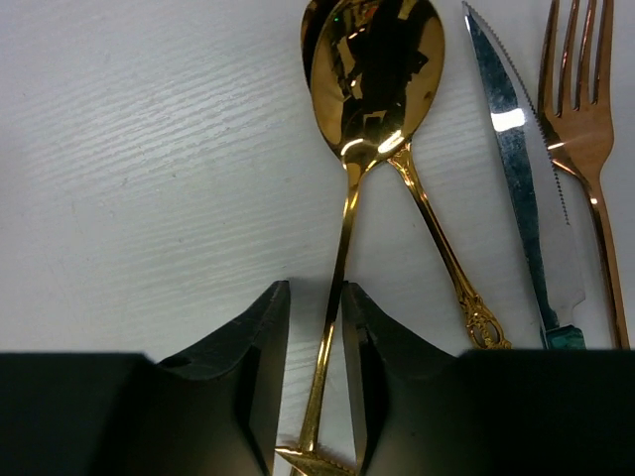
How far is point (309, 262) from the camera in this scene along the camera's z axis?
149 mm

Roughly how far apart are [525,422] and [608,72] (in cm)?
14.5

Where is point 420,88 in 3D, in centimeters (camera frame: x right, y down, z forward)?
(3.5, -4.9, 13.0)

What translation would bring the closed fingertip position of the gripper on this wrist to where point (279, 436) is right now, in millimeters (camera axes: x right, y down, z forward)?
(-15, 64, 16)

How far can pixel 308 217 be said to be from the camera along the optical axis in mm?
146

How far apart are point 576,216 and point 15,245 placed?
0.22m

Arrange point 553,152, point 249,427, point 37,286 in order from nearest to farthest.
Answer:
1. point 249,427
2. point 553,152
3. point 37,286

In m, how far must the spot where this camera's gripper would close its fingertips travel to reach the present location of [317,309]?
0.009

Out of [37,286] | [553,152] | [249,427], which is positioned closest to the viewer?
[249,427]

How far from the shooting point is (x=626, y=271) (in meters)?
0.14

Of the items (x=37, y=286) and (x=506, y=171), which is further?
(x=37, y=286)

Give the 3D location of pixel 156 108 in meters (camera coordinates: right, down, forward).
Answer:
(-0.058, -0.047, 0.142)

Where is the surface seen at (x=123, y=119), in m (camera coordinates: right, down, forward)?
(-0.071, -0.043, 0.144)

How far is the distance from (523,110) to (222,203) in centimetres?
11.1

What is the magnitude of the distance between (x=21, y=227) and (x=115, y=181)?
0.05 metres

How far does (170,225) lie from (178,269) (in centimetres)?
1.7

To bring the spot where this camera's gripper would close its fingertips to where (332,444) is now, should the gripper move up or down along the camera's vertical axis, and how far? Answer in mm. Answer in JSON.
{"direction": "down", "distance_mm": 67}

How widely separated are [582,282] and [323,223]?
0.10 metres

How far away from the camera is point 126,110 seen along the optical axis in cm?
14.3

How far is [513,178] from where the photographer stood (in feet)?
0.45

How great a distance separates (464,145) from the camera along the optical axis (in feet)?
0.45

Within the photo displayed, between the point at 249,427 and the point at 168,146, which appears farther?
the point at 168,146

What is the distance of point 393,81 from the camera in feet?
0.42

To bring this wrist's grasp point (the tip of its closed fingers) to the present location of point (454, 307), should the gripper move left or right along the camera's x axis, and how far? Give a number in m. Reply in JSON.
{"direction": "right", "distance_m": 0.054}

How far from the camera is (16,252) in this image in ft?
0.52

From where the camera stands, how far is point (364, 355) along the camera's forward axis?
8.0 centimetres

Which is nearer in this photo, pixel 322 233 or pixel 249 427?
pixel 249 427
